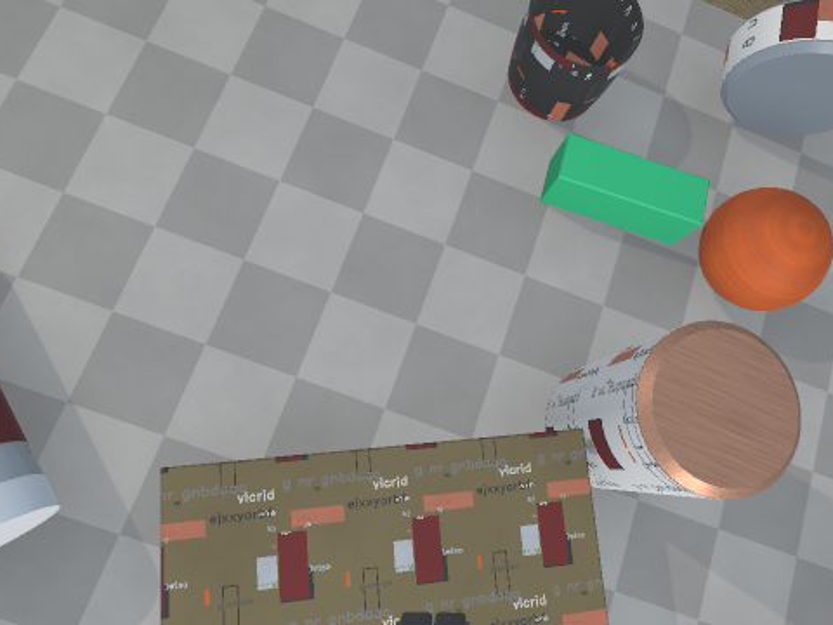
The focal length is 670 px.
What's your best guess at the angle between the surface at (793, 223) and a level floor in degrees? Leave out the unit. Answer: 10
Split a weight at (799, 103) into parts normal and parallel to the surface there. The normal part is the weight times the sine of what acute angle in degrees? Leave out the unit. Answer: 0
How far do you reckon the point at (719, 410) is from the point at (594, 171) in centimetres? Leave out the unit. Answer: 15.8
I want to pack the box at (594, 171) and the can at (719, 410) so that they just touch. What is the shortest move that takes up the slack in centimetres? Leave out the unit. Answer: 8.0
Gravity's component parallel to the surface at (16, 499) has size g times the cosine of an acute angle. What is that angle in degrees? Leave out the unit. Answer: 30
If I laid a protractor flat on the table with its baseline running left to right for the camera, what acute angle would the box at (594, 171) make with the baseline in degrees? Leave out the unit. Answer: 16
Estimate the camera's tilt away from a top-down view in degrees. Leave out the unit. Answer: 14
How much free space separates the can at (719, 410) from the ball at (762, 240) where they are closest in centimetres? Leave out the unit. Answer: 5.9
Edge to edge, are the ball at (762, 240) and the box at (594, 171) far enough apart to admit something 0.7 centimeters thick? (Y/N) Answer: N
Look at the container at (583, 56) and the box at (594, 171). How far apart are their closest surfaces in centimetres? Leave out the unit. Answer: 2.3
